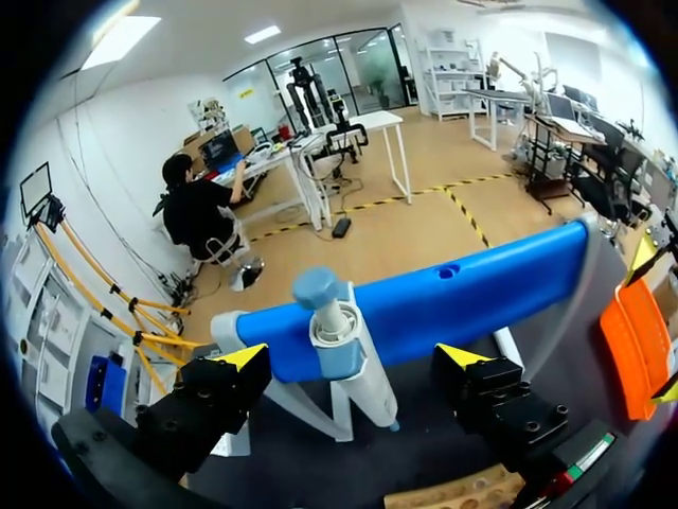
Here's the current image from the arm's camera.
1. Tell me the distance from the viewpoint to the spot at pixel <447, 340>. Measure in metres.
0.136 metres
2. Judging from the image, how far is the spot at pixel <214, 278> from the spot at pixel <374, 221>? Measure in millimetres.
1610 millimetres
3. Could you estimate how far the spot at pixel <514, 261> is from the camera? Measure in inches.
4.2 inches
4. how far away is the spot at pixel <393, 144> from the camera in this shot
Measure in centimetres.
280.8 centimetres
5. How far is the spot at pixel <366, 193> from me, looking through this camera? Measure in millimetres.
2107 millimetres
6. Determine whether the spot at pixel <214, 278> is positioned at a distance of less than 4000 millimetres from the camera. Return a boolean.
True
